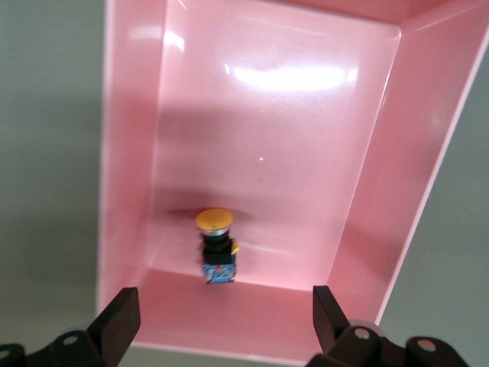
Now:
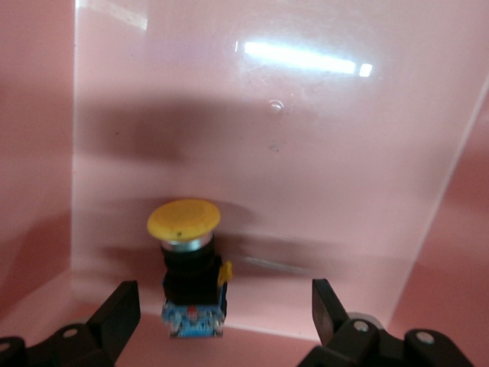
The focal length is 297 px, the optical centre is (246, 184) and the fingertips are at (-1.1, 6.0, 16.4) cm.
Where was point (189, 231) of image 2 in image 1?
[218, 225]
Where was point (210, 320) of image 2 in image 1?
[228, 272]
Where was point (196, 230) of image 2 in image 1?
[221, 225]
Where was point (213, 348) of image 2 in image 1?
[229, 289]
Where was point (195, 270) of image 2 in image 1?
[219, 246]
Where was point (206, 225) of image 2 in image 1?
[226, 222]
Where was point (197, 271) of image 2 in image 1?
[221, 247]
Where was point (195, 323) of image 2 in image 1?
[220, 275]
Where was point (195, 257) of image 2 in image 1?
[219, 239]
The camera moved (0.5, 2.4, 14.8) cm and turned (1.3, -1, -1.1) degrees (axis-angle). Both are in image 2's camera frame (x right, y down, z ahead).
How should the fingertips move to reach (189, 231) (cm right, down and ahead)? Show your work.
In image 1: (218, 225)
Lens distortion: small
With the camera's turn undone = (218, 225) rotated by (-1.3, 1, 1.1) degrees = (222, 231)
Shift in x = 222 - 189 = 33 px
Pixels from centre = 222 - 246 = -24 px
Depth = (focal length * move right - pixels from centre * move ahead) / shift = (297 * 0.5 - (-24) * 14.8) / 33 = (148.5 - (-355.2)) / 33 = 503.7 / 33 = 15.3 cm
Right of the camera = (x - centre x) * depth / focal length = (189 - 246) * 15.3 / 297 = -2.9 cm
Down from the camera = (y - centre y) * depth / focal length = (231 - 184) * 15.3 / 297 = 2.4 cm
Offset = (right, down, depth) - fingertips = (-2.9, 2.4, 15.3) - (-1.1, 6.0, 16.4) = (-1.8, -3.6, -1.1) cm
Between the fingers? no
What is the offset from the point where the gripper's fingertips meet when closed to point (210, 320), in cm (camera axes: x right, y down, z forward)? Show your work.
In image 1: (228, 272)
Lens distortion: small
With the camera's turn undone = (228, 272) rotated by (-1.3, 1, 1.1) degrees = (231, 279)
Shift in y = 279 - 320 = -41 px
Pixels from centre = 279 - 184 = 95 px
Depth = (focal length * move down - pixels from centre * move ahead) / shift = (297 * 2.4 - 95 * 14.8) / (-41) = (712.8 - 1406) / (-41) = -693.2 / (-41) = 16.9 cm
Right of the camera = (x - centre x) * depth / focal length = (210 - 246) * 16.9 / 297 = -2.0 cm
Down from the camera = (y - centre y) * depth / focal length = (320 - 184) * 16.9 / 297 = 7.7 cm
Offset = (right, down, depth) - fingertips = (-2.0, 7.7, 16.9) - (-1.1, 6.0, 16.4) = (-0.9, 1.7, 0.5) cm
Between the fingers? no
